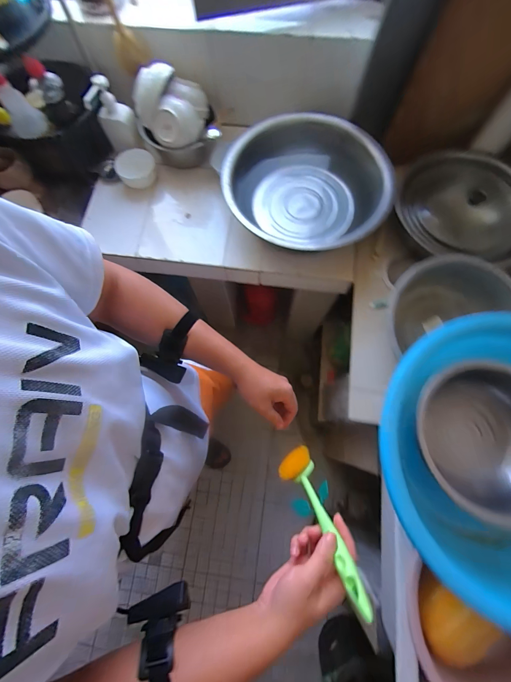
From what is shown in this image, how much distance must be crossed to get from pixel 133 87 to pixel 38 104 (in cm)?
22.3

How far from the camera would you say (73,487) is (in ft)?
0.768

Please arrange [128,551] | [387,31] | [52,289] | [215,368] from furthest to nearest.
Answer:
[387,31]
[215,368]
[128,551]
[52,289]

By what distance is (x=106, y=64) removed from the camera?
69.5cm

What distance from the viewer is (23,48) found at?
0.638 m

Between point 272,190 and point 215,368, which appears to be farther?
point 272,190

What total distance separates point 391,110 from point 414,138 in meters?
0.097

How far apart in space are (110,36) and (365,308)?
3.012 ft

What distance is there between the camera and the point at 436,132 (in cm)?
76.7

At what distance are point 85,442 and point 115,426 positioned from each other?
29mm

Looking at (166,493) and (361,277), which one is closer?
(166,493)

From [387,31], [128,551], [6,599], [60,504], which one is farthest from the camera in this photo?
[387,31]

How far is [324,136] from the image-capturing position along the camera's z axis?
0.771 meters

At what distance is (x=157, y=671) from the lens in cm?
29.9

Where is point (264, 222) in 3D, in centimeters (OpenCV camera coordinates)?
(2.5, -30.8, 74.6)

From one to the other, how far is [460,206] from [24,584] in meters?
0.989

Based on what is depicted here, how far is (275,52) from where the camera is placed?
0.682 metres

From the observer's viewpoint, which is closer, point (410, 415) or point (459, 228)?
point (410, 415)

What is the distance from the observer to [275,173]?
79.9cm

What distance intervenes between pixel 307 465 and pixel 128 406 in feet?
1.007

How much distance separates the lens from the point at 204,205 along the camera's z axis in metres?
0.805

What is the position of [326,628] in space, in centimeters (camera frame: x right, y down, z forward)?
(27.0, 108.9, 108.6)

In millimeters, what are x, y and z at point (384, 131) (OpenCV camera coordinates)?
(369, -598, 817)
